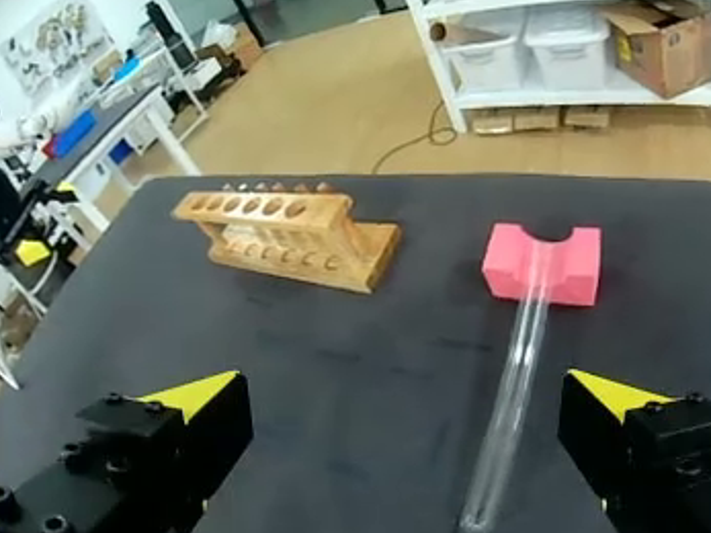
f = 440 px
**Please tell me the depth of the test tube located at (509, 386) as seen from the camera. [inches] Tell me briefly.**
The test tube located at (509, 386) lies at roughly 10.3 inches from the camera.

**quick q: the point at (494, 382) under 30 inches from the cam? Reply YES or NO.**
YES.

**What's the camera depth reading for the point at (625, 154)? [inches] Tell me briefly.**
The point at (625, 154) appears at a camera distance of 50.0 inches.

**Report the depth value at the point at (593, 128). [inches] Tell me briefly.**
Looking through the camera, the point at (593, 128) is about 55.8 inches away.

